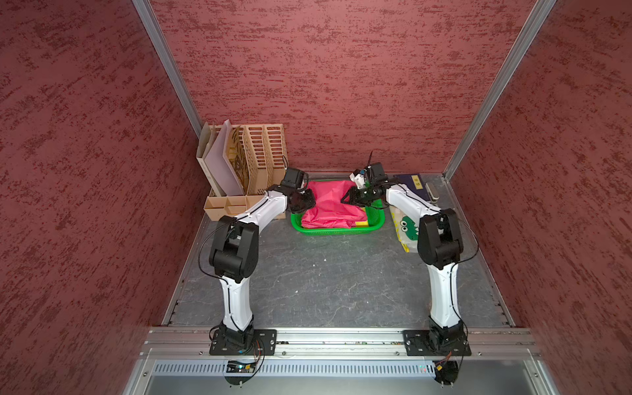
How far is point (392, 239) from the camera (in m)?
0.997
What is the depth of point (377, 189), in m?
0.771
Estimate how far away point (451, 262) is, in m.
0.607
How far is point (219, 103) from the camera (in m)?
0.970
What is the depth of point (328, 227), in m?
0.917
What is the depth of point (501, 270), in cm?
90.2
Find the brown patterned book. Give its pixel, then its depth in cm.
(236, 153), 102.7 cm
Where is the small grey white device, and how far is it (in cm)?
(431, 187), 113.3 cm
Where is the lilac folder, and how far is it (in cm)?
(216, 161), 94.7 cm
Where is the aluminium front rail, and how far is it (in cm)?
(517, 343), 76.9 cm
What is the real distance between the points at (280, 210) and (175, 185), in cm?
49.5
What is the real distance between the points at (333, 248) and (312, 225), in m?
0.129
